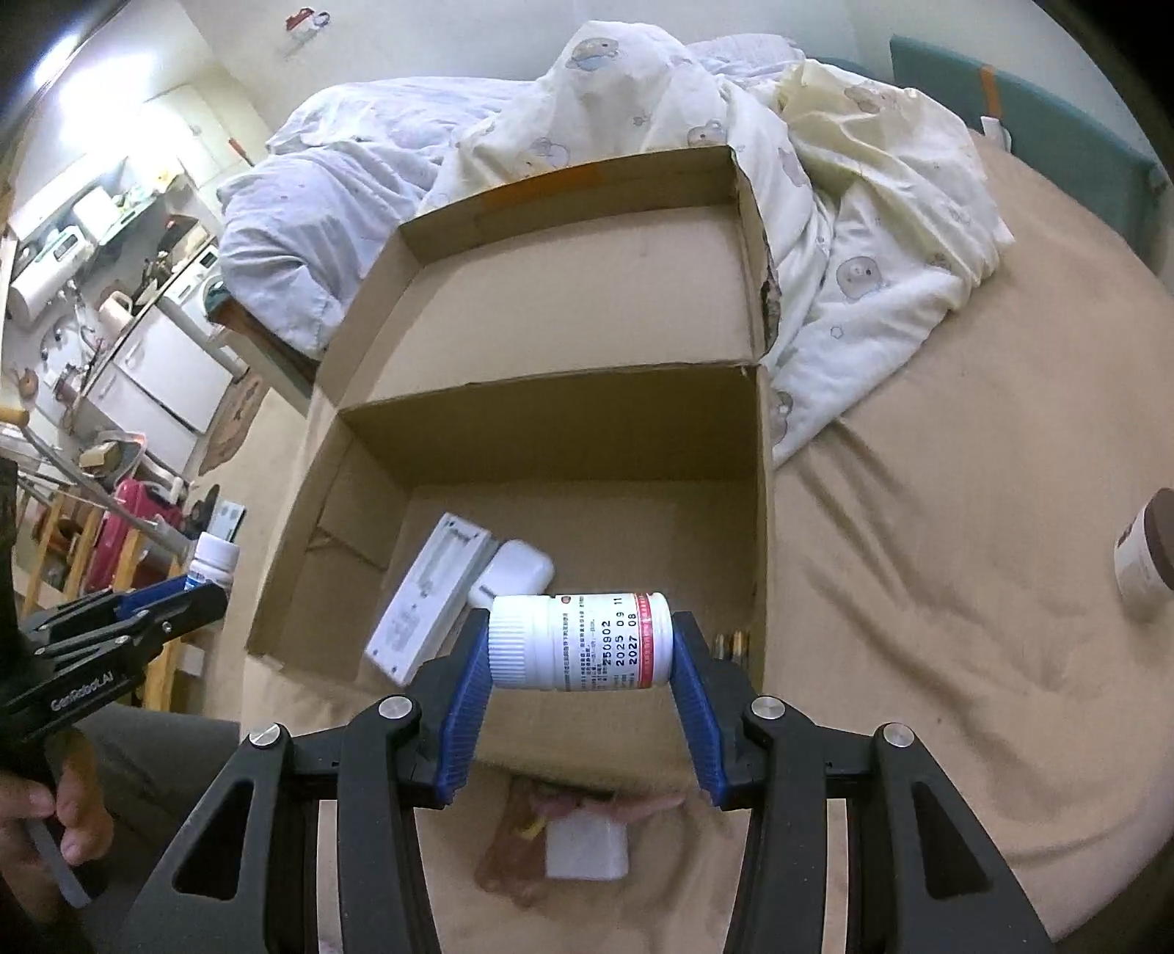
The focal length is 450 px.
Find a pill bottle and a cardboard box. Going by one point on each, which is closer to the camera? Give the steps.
Pill bottle: at (588, 641), depth ≈ 10.8 cm
Cardboard box: at (540, 365), depth ≈ 22.9 cm
Depths: 10.8 < 22.9
Answer: pill bottle
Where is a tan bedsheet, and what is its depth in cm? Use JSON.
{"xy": [952, 521], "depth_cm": 20.3}
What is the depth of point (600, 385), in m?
0.223
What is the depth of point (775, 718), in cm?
7.2
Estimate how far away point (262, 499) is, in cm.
132.4
